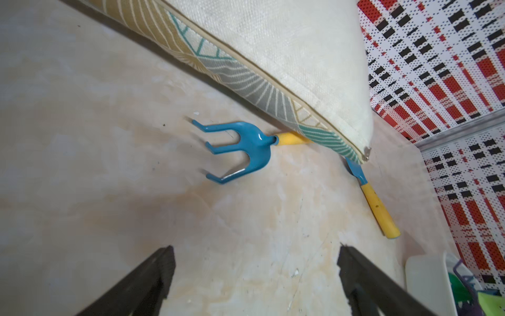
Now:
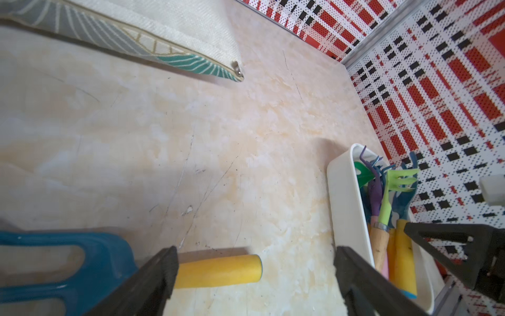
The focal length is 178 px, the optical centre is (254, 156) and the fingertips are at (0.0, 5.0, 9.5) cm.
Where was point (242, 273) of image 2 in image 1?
out of view
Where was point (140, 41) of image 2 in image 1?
[297, 111]
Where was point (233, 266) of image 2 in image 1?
out of view
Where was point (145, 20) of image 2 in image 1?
[314, 99]
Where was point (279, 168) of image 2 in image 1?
[364, 250]
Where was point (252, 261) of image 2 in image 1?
out of view
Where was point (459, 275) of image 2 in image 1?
out of view
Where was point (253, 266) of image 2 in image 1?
out of view
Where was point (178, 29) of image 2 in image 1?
[336, 111]
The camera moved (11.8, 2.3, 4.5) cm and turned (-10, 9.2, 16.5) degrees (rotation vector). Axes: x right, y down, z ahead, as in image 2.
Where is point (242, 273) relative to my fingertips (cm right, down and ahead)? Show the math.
In image 1: out of view, so can't triangulate
Depth by eye ≈ 18.2 cm
Right of the camera ≈ -1.3 cm
Down from the camera ≈ 11.2 cm
From the fingertips = (right, down, depth) − fingertips = (-1.3, 11.2, 18.2) − (0.0, 5.0, 9.5) = (-1.3, 6.2, 8.7) cm
Between the fingers? no
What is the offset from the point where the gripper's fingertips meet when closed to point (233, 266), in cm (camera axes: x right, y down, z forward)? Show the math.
In image 1: out of view, so can't triangulate
Depth by eye ≈ 18.1 cm
Right of the camera ≈ -2.2 cm
Down from the camera ≈ 10.5 cm
From the fingertips = (right, down, depth) − fingertips = (-2.2, 10.5, 18.1) − (0.0, 5.0, 9.5) = (-2.2, 5.5, 8.6) cm
Between the fingers? no
